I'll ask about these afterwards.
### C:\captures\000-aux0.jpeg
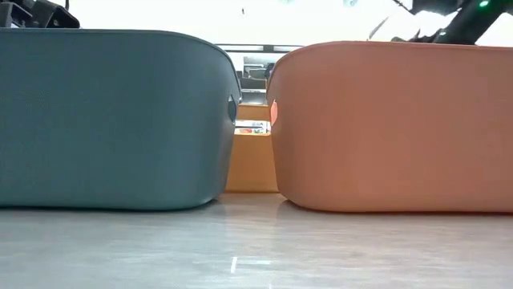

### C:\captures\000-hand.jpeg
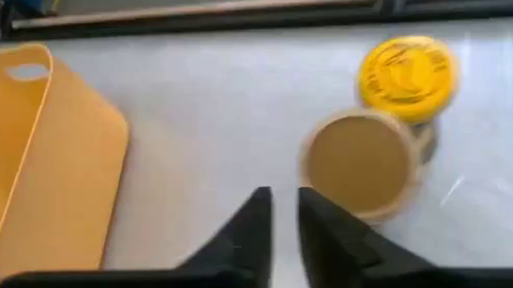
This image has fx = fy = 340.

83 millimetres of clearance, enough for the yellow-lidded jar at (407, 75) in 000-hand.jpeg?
yes
